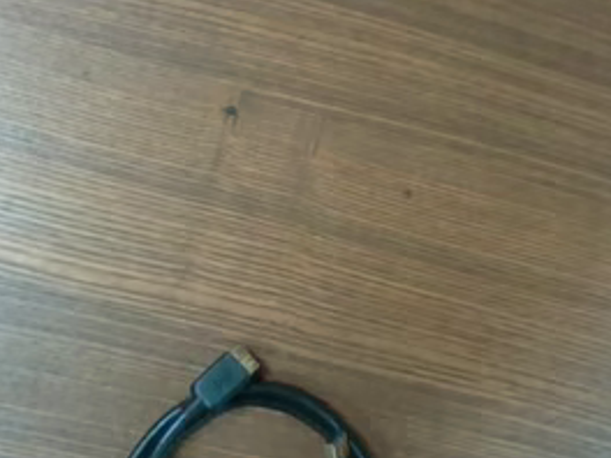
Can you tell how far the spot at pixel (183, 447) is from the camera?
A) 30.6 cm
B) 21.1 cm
A)

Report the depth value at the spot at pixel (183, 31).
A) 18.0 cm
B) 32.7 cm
B)

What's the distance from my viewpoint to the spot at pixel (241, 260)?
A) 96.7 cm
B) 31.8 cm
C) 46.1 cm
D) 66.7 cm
B)

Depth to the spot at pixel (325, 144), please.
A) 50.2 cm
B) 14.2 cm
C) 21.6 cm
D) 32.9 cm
D)

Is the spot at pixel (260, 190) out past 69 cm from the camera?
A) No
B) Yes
A)

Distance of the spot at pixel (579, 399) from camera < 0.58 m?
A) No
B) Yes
B)

